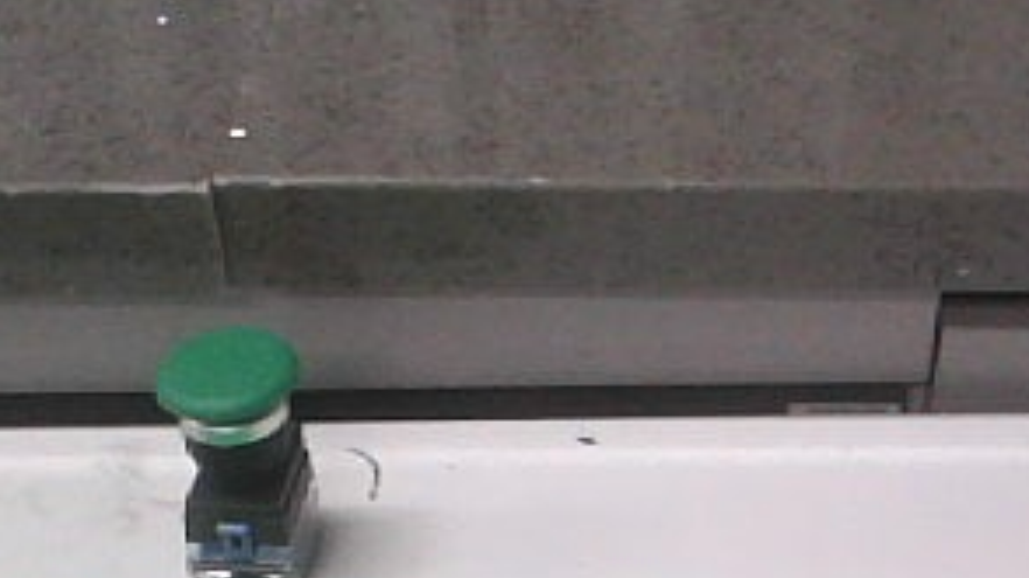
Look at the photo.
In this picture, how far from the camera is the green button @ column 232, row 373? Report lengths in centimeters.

47.3

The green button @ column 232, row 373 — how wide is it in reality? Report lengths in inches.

1.4

